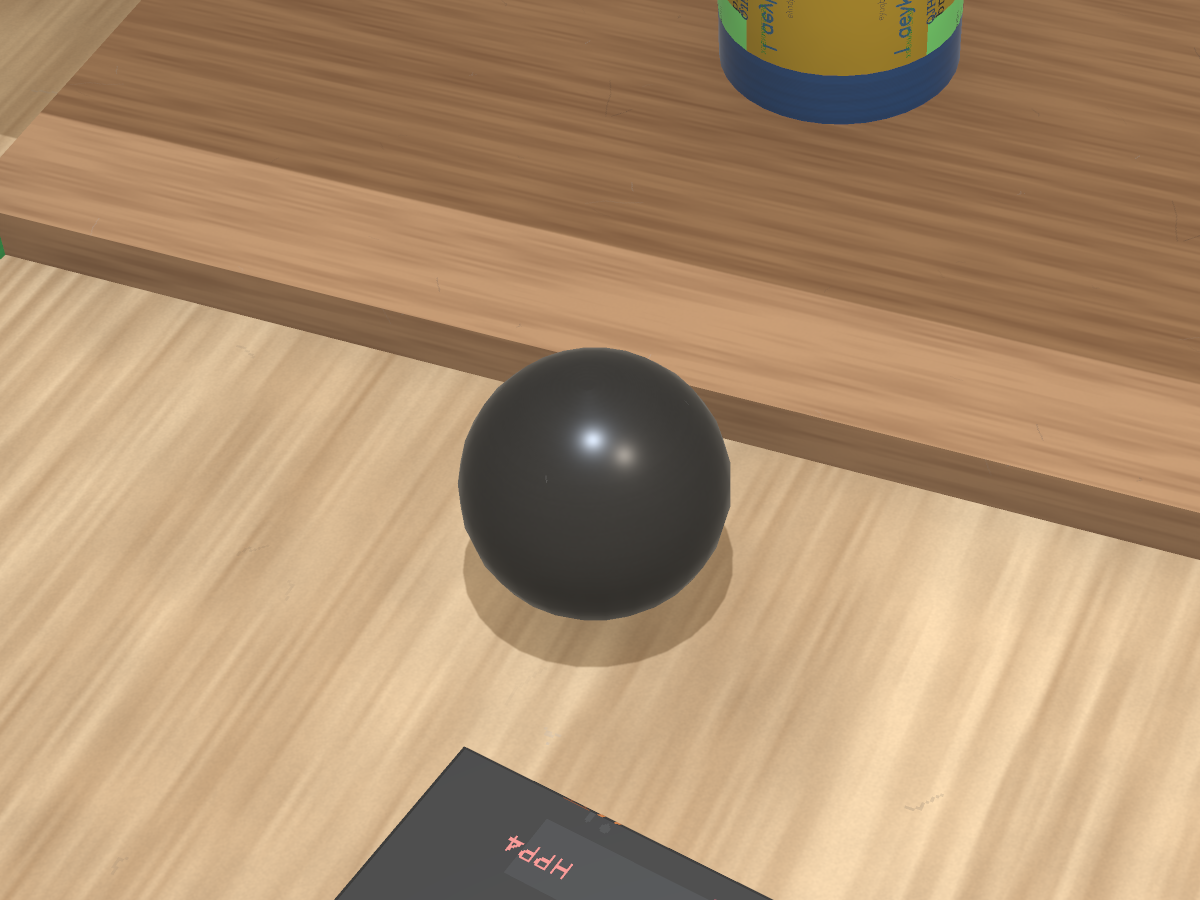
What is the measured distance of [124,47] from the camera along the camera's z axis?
67.7cm

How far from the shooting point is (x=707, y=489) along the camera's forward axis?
1.703 feet

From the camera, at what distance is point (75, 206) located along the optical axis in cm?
63.2

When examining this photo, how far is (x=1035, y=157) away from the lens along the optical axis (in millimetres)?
627

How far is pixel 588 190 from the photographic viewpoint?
626 mm

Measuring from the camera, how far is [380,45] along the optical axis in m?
0.673

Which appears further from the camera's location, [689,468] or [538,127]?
[538,127]

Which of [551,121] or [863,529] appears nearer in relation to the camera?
[863,529]

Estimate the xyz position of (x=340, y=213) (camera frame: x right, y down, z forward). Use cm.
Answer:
(-6.3, -5.7, 62.5)

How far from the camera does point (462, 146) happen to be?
2.103ft

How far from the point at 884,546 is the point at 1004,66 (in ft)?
0.515

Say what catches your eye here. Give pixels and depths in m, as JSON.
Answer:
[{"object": "ball", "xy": [594, 484], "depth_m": 0.507}]

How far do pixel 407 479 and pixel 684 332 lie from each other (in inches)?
2.82

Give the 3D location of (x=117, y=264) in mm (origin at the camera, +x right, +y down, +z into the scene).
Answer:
(-117, -45, 627)

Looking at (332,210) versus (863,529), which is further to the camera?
(332,210)

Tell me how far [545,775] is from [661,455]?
0.226 ft

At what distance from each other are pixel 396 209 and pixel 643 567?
14.9 centimetres

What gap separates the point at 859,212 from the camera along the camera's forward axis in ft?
2.020
